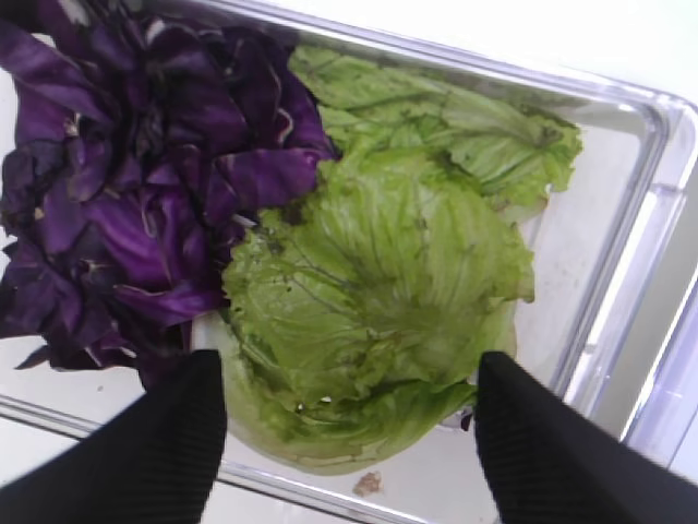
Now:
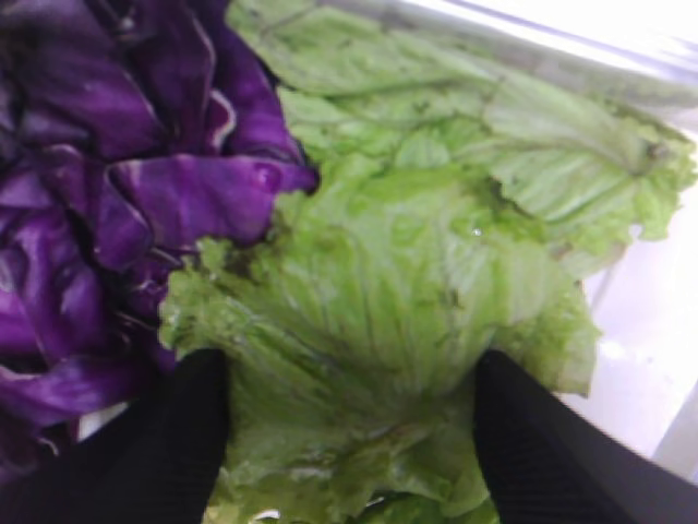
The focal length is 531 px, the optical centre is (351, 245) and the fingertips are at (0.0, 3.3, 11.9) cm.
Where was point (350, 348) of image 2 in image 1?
[363, 264]
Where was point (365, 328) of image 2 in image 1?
[370, 244]
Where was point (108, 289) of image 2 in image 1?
[209, 241]
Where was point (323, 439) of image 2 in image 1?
[352, 335]
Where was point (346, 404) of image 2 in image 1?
[365, 309]
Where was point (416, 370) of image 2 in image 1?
[405, 278]
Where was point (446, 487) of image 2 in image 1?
[433, 374]
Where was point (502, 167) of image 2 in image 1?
[458, 148]
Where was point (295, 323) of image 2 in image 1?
[328, 251]
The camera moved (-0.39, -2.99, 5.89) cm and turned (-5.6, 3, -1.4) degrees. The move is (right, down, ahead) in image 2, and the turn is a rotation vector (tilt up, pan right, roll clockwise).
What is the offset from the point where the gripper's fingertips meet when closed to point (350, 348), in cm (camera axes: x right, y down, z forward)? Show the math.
Same point in image 1: (363, 264)
Lens distortion: small
With the camera's turn undone = (363, 264) rotated by (5.6, -3, 1.4) degrees = (335, 212)
Parallax in y = 212 - 348 = -136 px
Pixels from centre = 212 - 245 = -33 px
Depth = (focal length * move down - pixels from centre * move ahead) / parallax = (531 * (-2.99) - (-33) * 5.89) / (-136) = (-1587.69 - (-194.37)) / (-136) = -1393.32 / (-136) = 10.2 cm
Right of the camera = (x - centre x) * depth / focal length = (350 - 351) * 10.2 / 531 = 0.0 cm
Down from the camera = (y - centre y) * depth / focal length = (348 - 245) * 10.2 / 531 = 2.0 cm
Offset = (right, down, depth) - fingertips = (0.0, 2.0, 10.2) - (0.0, 3.3, 11.9) = (0.0, -1.3, -1.7) cm
Between the fingers? no
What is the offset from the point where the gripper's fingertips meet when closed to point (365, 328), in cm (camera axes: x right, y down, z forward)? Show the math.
Same point in image 1: (370, 244)
Lens distortion: small
With the camera's turn undone = (370, 244) rotated by (5.6, -3, 1.4) degrees = (343, 192)
Parallax in y = 192 - 328 = -136 px
Pixels from centre = 192 - 245 = -53 px
Depth = (focal length * move down - pixels from centre * move ahead) / parallax = (531 * (-2.99) - (-53) * 5.89) / (-136) = (-1587.69 - (-312.17)) / (-136) = -1275.52 / (-136) = 9.4 cm
Right of the camera = (x - centre x) * depth / focal length = (365 - 351) * 9.4 / 531 = 0.2 cm
Down from the camera = (y - centre y) * depth / focal length = (328 - 245) * 9.4 / 531 = 1.5 cm
Offset = (right, down, depth) - fingertips = (0.2, 1.5, 9.4) - (0.0, 3.3, 11.9) = (0.2, -1.8, -2.5) cm
Between the fingers? no
